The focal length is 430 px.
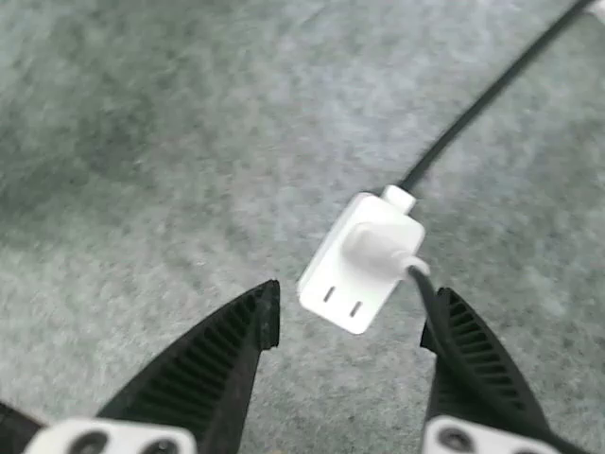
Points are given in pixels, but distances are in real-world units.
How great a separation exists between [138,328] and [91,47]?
0.380 feet

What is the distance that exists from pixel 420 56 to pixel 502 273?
3.75 inches

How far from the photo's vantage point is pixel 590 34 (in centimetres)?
16.1

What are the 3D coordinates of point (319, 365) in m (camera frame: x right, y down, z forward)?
(0.004, 0.062, 0.191)

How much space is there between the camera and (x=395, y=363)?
191mm

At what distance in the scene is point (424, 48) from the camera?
16.3 centimetres

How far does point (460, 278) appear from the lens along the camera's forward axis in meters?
0.182

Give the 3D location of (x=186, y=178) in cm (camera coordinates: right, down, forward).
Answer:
(-5.1, -2.0, 17.4)

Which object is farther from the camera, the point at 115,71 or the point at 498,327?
the point at 498,327

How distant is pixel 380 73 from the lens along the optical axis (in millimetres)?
165

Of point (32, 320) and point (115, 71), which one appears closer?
point (115, 71)

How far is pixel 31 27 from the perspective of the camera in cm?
16.1

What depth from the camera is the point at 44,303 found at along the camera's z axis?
0.186 metres

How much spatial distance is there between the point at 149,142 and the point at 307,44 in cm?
7.3

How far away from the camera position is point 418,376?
7.56 inches

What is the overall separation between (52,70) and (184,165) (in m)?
0.061
